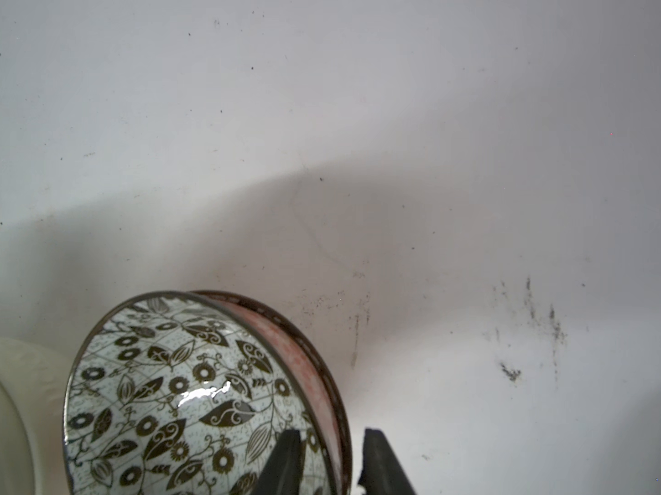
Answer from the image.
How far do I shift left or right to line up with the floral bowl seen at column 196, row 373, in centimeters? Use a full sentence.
Seen from the wrist camera, the floral bowl seen at column 196, row 373 is offset from the fingertips by 6.2 centimeters to the left.
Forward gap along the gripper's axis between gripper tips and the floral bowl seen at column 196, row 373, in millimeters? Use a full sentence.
The floral bowl seen at column 196, row 373 lies ahead of the gripper tips, along the gripper axis, by 47 millimeters.
